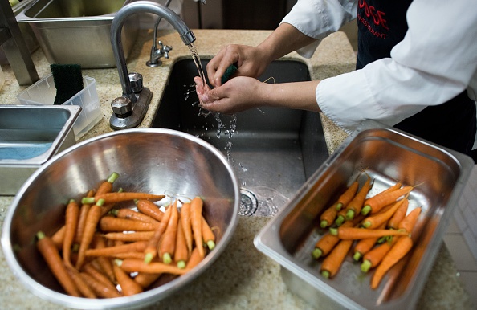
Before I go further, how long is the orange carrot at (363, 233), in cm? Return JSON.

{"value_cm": 14.1}

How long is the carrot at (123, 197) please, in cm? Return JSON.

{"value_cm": 15.7}

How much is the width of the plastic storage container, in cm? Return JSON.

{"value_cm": 18.6}

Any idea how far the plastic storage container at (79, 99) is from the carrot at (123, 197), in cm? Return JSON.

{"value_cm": 30.6}

